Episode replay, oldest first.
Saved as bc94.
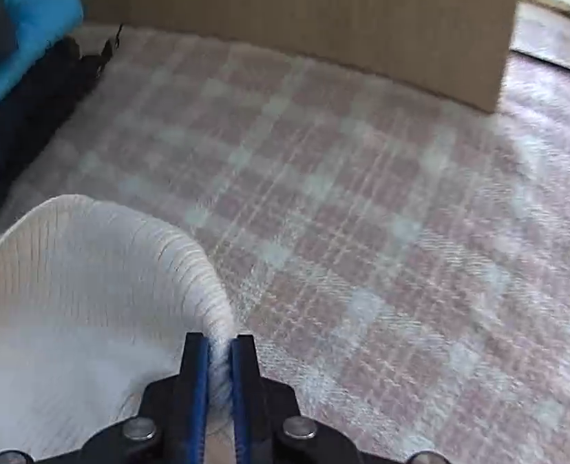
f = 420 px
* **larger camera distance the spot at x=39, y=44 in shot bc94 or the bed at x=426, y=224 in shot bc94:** The spot at x=39, y=44 in shot bc94
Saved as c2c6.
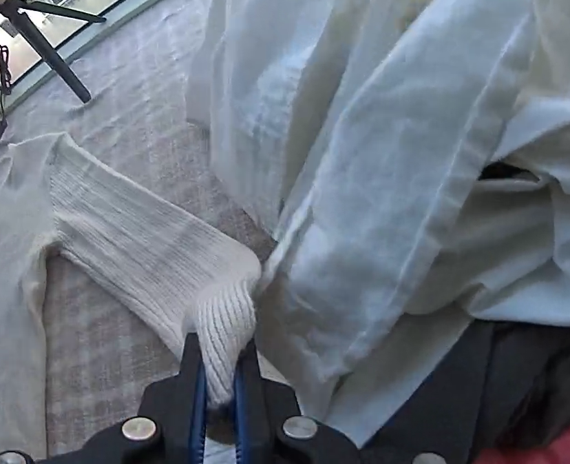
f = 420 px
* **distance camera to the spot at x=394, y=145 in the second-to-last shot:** 8.0 in
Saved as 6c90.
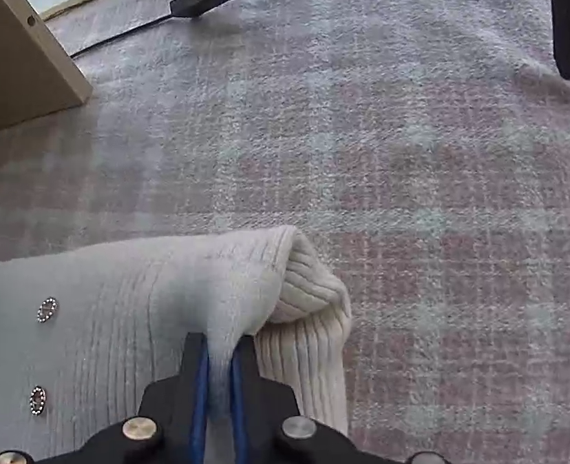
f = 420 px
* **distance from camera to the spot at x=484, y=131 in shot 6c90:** 6.9 in
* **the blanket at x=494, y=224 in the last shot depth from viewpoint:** 6.3 in
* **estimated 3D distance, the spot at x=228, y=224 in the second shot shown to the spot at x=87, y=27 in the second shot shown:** 20.1 in
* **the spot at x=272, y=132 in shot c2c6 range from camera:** 8.4 in
